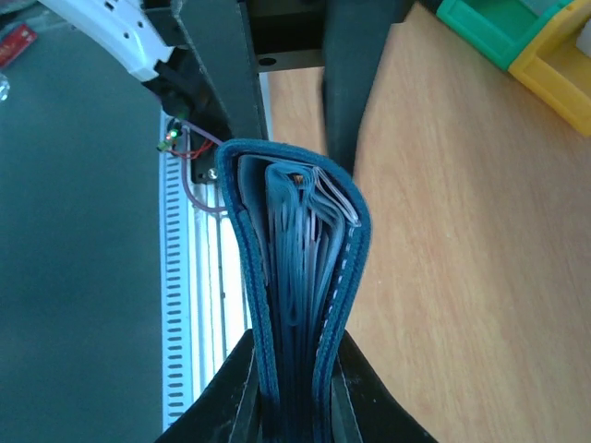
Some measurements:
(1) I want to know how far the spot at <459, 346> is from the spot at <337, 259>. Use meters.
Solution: About 0.387 meters apart.
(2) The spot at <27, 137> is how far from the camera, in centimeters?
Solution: I'd say 60.2 centimeters.
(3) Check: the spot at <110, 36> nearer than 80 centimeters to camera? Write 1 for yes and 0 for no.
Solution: 1
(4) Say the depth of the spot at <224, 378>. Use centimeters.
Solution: 6.5 centimeters.
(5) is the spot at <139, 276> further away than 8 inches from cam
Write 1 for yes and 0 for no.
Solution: 1
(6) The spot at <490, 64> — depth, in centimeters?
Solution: Around 47.0 centimeters.
